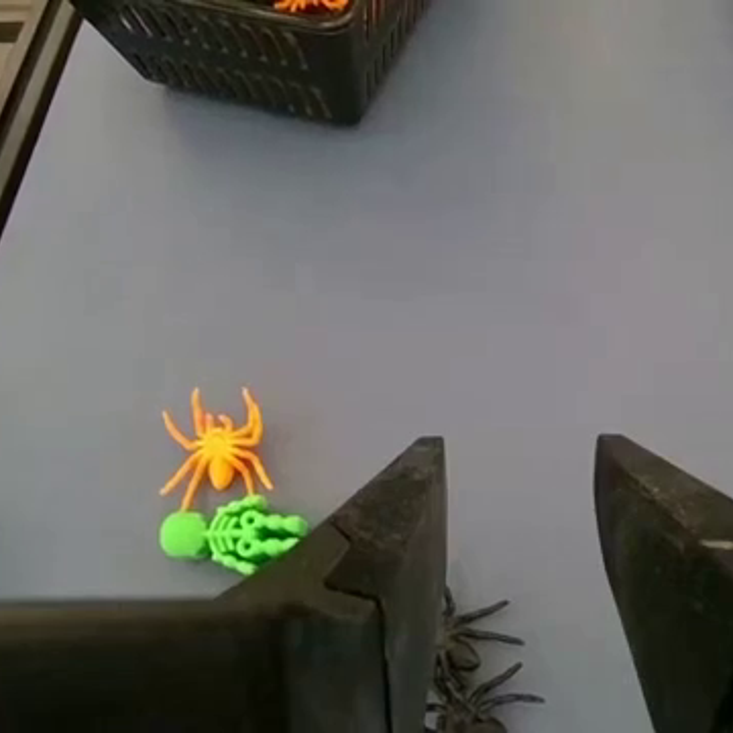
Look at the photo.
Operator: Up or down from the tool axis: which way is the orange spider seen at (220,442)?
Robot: down
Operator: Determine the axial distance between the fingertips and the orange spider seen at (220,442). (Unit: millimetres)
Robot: 60 mm
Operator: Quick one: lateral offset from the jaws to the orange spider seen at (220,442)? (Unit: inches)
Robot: 2.8 in left
